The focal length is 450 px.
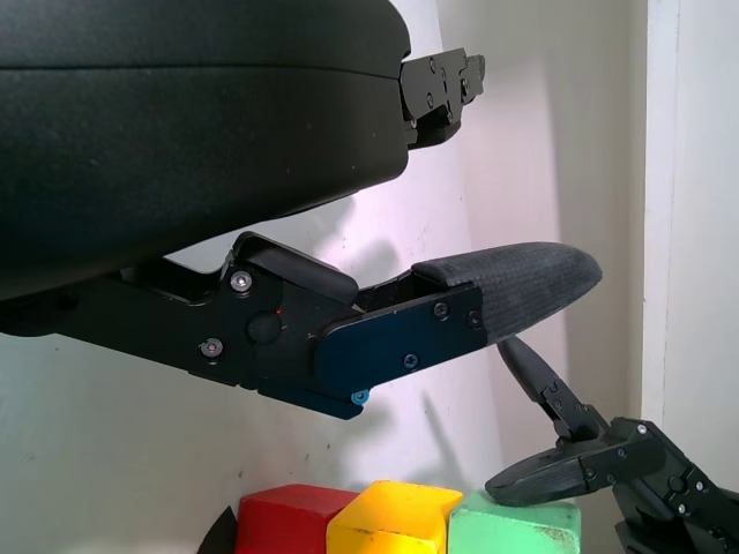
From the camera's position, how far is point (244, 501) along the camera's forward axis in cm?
21.7

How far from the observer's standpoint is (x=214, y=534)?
0.659ft
